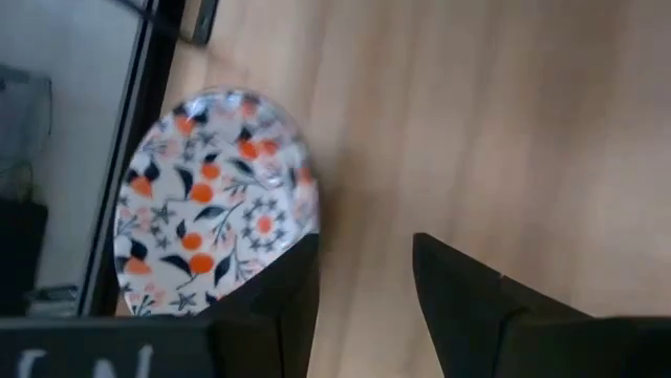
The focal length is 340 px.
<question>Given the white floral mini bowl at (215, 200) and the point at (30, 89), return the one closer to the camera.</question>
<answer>white floral mini bowl at (215, 200)</answer>
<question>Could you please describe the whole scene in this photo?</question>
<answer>A round white dish with a pattern of orange fruit, dark leaves and small flowers sits on a light wood-toned surface, near its dark edge. Two dark gripper fingers reach in from the bottom of the view. A greyish area with some unclear dark items can be seen beyond the edge on the left.</answer>
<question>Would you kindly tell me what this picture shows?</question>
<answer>It shows a robot gripper's dark fingers above a light wooden surface, with a white dish patterned in orange and dark blue or black to the left.</answer>
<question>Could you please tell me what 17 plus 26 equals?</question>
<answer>17 plus 26 equals 43.</answer>
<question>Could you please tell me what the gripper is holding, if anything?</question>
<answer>There is nothing between the gripper's open fingers.</answer>
